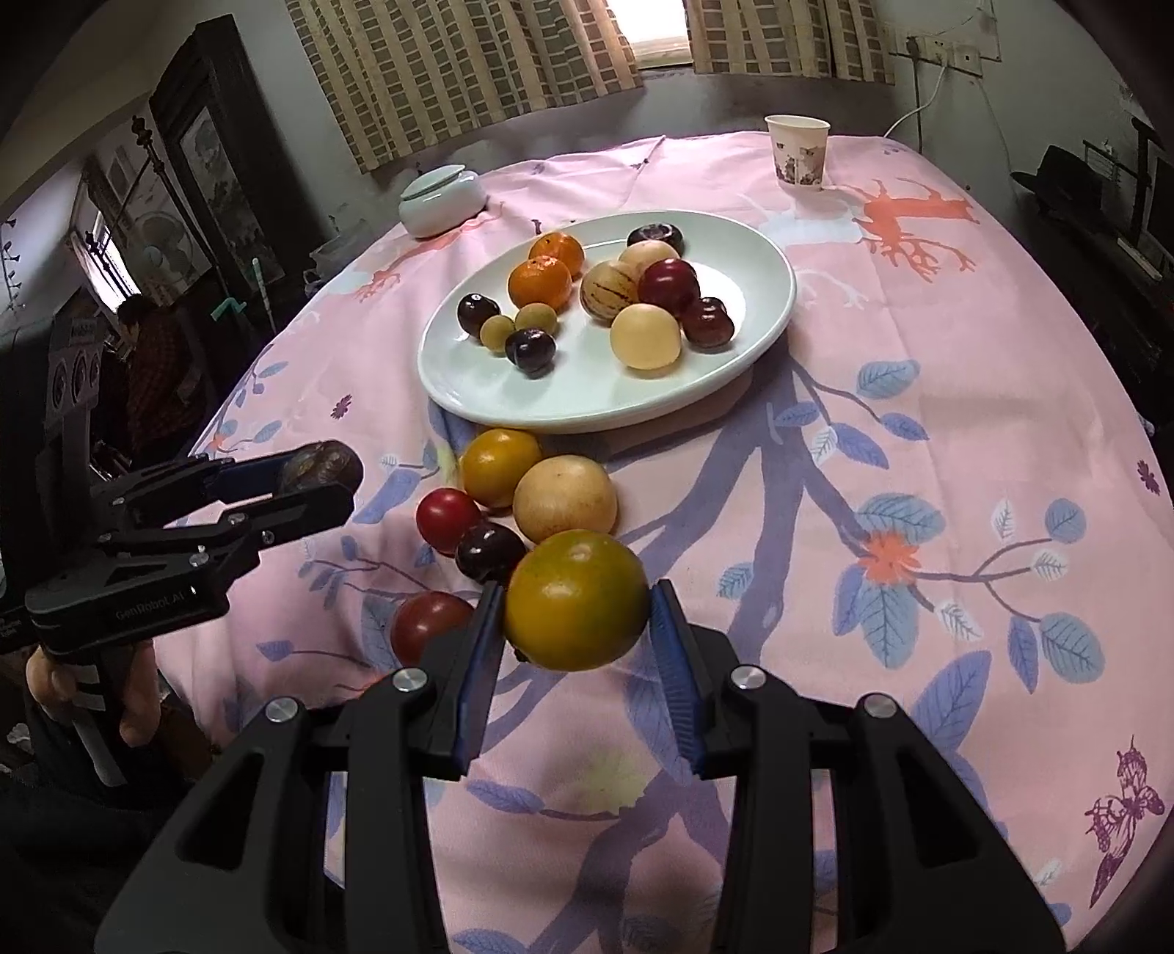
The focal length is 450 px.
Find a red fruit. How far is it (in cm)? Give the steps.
Position in the image: (446, 514)
Edge pixels: (426, 541), (465, 493)
Size in pixels = √((465 - 426)² + (541 - 493)²) = 62 px
Real size ≈ 3.0 cm
Depth = focal length · real size / size in pixels = 450 · 3.0 / 62 = 21.8 cm
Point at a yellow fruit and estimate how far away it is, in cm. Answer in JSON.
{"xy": [577, 597], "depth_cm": 10.6}
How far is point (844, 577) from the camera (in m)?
0.155
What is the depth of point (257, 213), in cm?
112.7
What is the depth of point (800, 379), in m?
0.225
